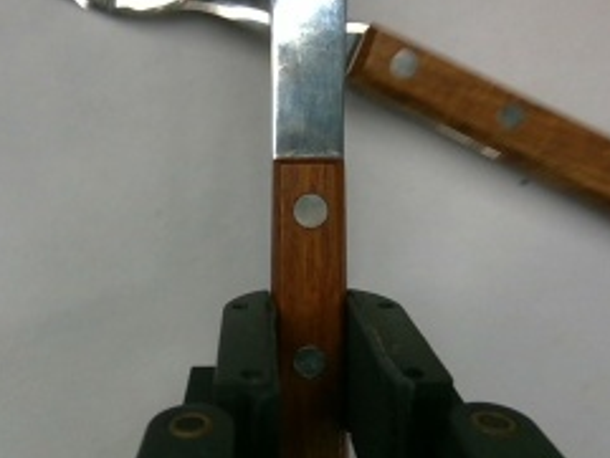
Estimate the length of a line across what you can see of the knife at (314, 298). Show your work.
Real size ≈ 1.1 cm
Edge pixels: (274, 298), (342, 298)
Size in the image = 342 - 274 = 68 px
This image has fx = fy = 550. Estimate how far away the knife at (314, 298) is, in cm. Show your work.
Depth = focal length · real size / size in the image = 550 · 1.1 / 68 = 8.9 cm
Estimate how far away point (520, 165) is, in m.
0.129
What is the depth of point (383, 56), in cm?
12.2
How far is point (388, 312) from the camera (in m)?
0.090
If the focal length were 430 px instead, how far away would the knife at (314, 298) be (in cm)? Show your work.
Depth = focal length · real size / size in the image = 430 · 1.1 / 68 = 7.0 cm
